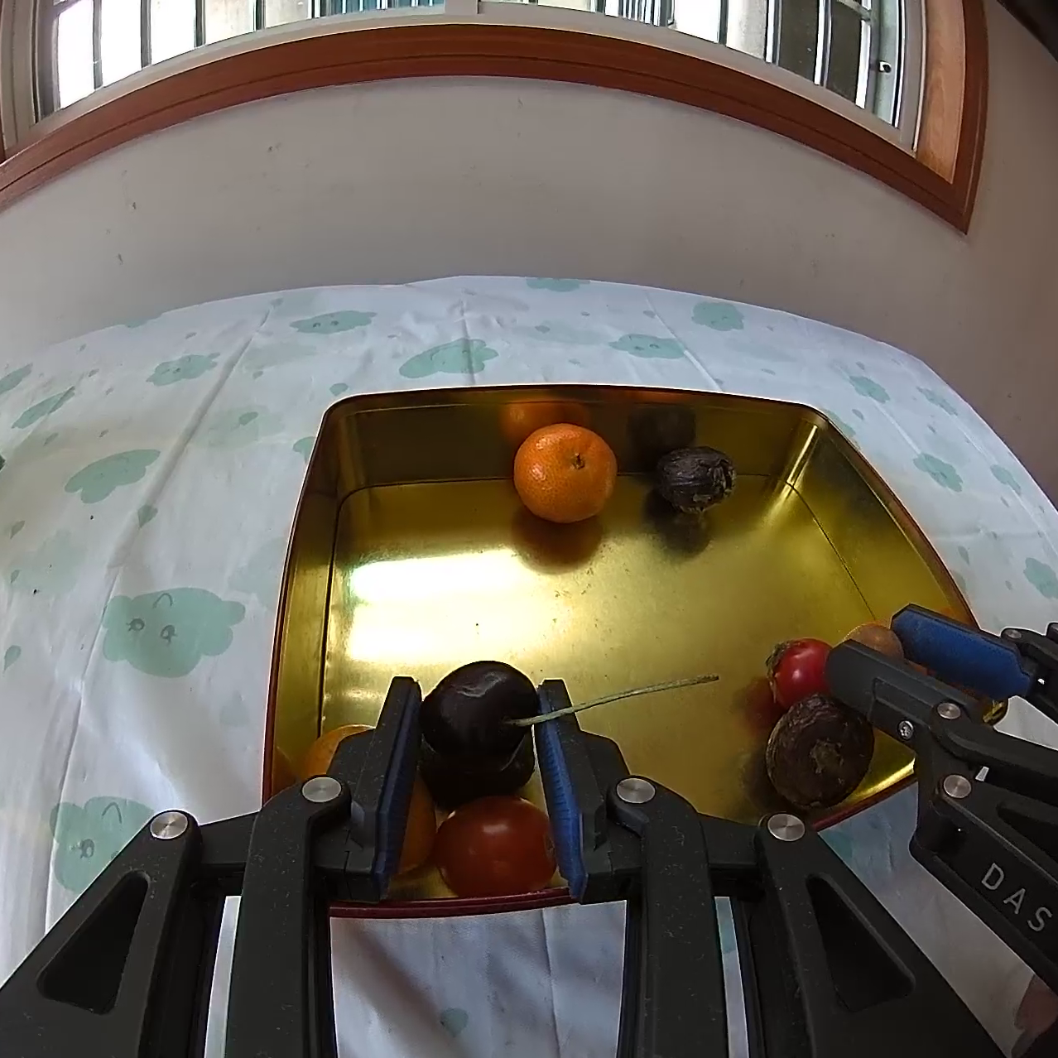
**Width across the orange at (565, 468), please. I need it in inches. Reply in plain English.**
The span of the orange at (565, 468) from edge to edge is 1.6 in.

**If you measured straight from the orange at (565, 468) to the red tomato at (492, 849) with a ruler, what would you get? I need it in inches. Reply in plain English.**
The real-world distance between the orange at (565, 468) and the red tomato at (492, 849) is approximately 5.4 in.

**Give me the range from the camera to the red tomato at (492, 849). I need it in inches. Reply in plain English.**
Looking through the camera, the red tomato at (492, 849) is about 4.1 in away.

